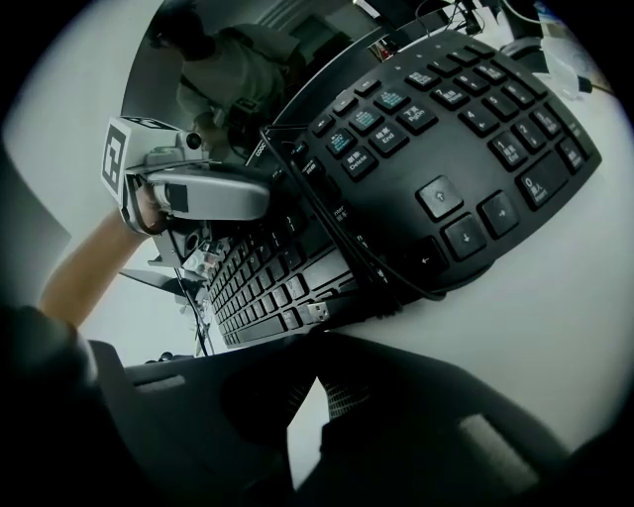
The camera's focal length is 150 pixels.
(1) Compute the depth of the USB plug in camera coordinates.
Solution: 4.0 inches
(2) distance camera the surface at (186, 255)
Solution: 4.9 inches
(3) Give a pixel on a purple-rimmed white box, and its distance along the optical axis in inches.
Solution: no purple-rimmed white box in this image
